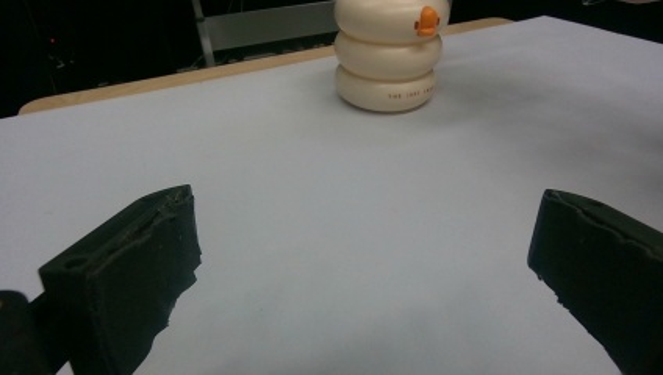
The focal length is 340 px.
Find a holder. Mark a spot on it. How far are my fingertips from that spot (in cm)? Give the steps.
Where the fingertips would meet: at (360, 210), depth ≈ 11.4 cm
Holder: at (390, 71), depth ≈ 30.0 cm
Forward = object depth - fingertip depth = 30.0 - 11.4 = 18.6 cm
Right of the fingertips ≈ 4.2 cm
Down from the fingertips ≈ -11.1 cm
Distance = sqrt(forward^2 + right^2 + down^2) = sqrt(18.6^2 + 4.2^2 + (-11.1)^2) = 22.1 cm
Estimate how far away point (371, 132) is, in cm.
30.7
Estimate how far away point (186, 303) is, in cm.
17.7
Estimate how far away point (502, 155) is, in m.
0.276
